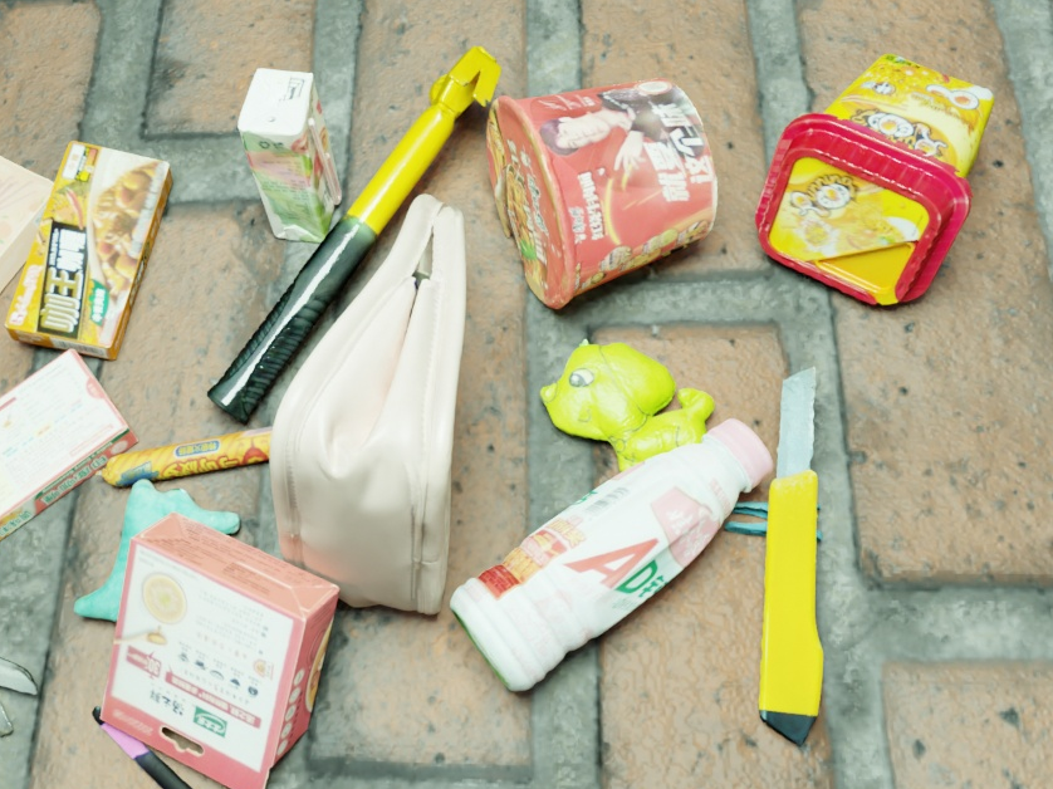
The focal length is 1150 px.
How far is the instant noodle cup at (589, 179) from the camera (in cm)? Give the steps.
Edges: (493, 192), (717, 192)
True size ≈ 14.2 cm
Size in pixels = 717 - 493 = 224 px
Depth = focal length * true size / size in pixels = 1150 * 14.2 / 224 = 72.9 cm
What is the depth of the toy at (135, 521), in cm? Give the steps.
Edges: (177, 488), (112, 622)
True size ≈ 9.2 cm
Size in pixels = sqrt((177 - 112)^2 + (622 - 488)^2) = 149 px
Depth = focal length * true size / size in pixels = 1150 * 9.2 / 149 = 71.0 cm
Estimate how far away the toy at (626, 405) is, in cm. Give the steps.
Edges: (569, 356), (699, 441)
True size ≈ 9.6 cm
Size in pixels = sqrt((699 - 569)^2 + (441 - 356)^2) = 155 px
Depth = focal length * true size / size in pixels = 1150 * 9.6 / 155 = 71.2 cm
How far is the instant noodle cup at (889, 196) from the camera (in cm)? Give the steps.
Edges: (916, 63), (834, 287)
True size ≈ 15.0 cm
Size in pixels = sqrt((916 - 834)^2 + (287 - 63)^2) = 239 px
Depth = focal length * true size / size in pixels = 1150 * 15.0 / 239 = 72.2 cm
